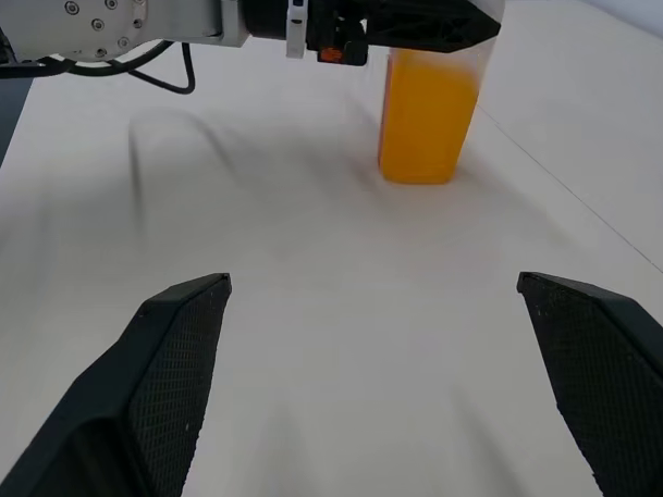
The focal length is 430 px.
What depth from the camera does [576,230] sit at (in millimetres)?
288

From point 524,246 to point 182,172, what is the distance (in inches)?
9.39

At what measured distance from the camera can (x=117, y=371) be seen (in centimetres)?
6.2

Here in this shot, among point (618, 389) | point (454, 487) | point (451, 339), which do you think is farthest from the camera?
point (451, 339)

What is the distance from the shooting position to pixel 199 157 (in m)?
0.319

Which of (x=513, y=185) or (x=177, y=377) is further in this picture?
(x=513, y=185)

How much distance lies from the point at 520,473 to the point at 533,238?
0.156 m

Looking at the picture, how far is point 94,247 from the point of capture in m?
0.249

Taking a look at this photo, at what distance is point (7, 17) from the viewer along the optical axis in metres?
0.193

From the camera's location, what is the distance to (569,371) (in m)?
0.082

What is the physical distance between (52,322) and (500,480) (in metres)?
0.217

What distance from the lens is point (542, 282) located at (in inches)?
3.69

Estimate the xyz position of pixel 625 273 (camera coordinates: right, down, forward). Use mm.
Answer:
(181, 15, 260)

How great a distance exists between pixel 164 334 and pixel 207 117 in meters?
0.325

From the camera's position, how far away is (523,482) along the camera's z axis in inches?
6.58

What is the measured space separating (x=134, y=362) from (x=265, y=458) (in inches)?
4.93

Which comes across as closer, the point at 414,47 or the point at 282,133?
the point at 414,47

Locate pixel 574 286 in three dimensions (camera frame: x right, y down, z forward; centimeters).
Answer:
(4.9, 0.8, 8.5)

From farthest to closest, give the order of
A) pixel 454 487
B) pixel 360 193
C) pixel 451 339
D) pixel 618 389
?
pixel 360 193 → pixel 451 339 → pixel 454 487 → pixel 618 389

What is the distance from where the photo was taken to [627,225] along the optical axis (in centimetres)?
29.6

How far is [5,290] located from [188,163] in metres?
0.140

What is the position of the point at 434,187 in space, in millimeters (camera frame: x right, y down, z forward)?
(75, -44, 310)

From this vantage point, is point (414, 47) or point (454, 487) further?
point (414, 47)
